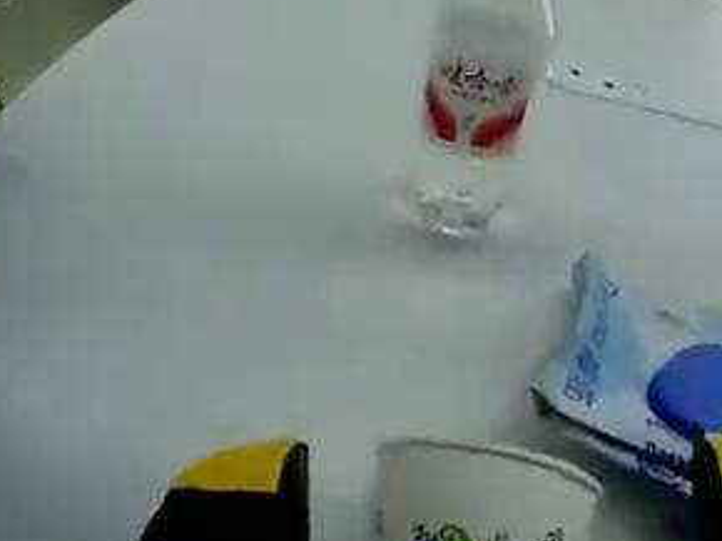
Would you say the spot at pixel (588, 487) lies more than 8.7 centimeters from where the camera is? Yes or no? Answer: yes
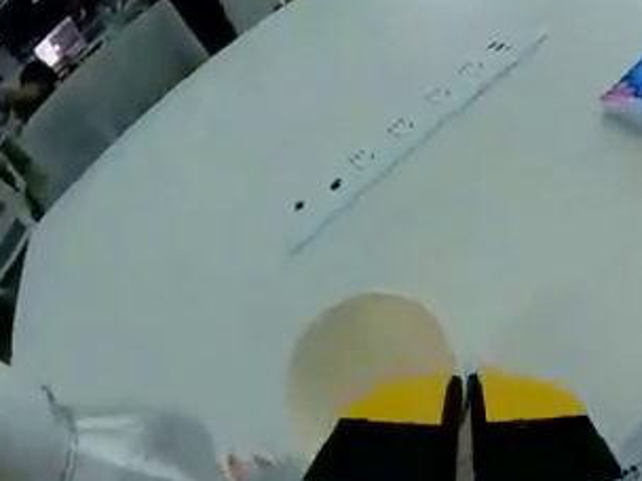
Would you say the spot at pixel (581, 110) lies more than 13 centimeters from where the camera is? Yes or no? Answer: yes
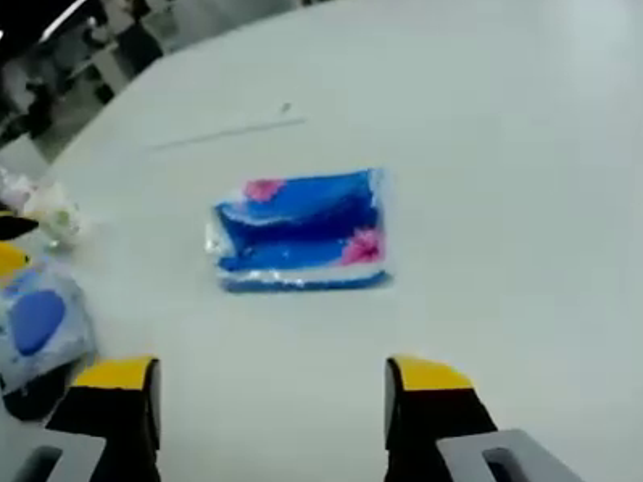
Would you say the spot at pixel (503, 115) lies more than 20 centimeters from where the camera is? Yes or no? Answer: yes
